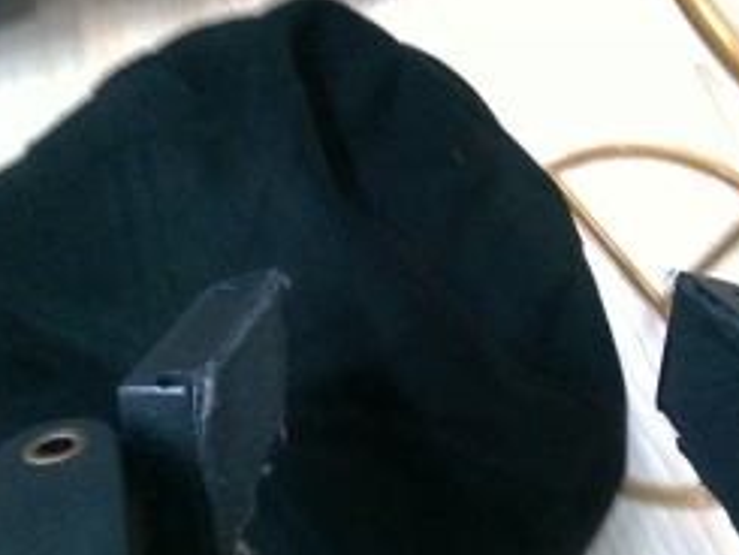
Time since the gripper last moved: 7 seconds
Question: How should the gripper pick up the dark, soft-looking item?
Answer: Pinch a fold of the fabric gently and lift it slowly, keeping clear of the tan cord nearby.

Question: How far off is the spot at column 375, row 230 from whoever took this picture?
Answer: ~19.0 centimeters

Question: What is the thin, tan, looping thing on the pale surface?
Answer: A cord or cable

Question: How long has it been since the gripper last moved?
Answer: It has been 7 seconds since the gripper last moved.

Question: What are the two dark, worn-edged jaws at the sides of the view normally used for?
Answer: Gripping and holding objects

